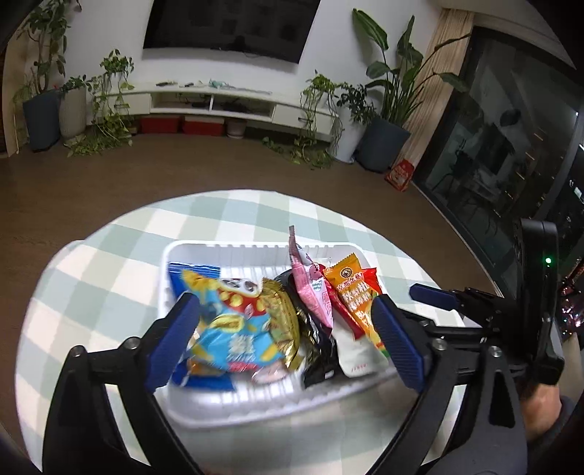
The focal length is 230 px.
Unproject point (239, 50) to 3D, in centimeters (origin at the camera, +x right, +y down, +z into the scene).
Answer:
(-36.7, -148.4, 134.1)

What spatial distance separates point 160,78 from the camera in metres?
1.328

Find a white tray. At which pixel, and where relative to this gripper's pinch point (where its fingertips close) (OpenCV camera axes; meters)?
[256, 252], offset (-0.035, -0.013, 0.144)

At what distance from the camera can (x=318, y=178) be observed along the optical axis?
1.608 m

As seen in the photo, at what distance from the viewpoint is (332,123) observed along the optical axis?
1725 mm

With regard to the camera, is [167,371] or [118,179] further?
[118,179]

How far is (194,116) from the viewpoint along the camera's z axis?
1.528 meters

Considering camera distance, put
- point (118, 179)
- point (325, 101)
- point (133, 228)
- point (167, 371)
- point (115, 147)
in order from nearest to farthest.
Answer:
1. point (167, 371)
2. point (133, 228)
3. point (118, 179)
4. point (115, 147)
5. point (325, 101)

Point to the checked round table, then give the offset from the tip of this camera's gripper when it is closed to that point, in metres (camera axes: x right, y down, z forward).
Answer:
(219, 208), offset (-0.103, -0.076, 0.215)

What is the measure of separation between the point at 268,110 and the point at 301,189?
83.6cm

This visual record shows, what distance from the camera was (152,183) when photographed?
1.080 metres

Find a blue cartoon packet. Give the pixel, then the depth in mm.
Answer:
(234, 329), 148 mm

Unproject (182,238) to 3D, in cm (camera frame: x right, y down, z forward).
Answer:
(-13.8, 0.5, 28.4)

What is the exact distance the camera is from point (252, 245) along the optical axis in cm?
27.1

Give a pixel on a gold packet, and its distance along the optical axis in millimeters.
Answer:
(281, 314), 188 millimeters

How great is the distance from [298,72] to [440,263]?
6.313ft

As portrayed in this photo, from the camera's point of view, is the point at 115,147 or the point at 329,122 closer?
the point at 115,147

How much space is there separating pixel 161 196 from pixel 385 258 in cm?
107.6

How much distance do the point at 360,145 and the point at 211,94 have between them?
4.741 ft

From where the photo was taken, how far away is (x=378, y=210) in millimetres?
1555

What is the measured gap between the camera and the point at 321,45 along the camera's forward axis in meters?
1.421

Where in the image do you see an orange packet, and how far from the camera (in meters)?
(354, 292), 0.222 meters
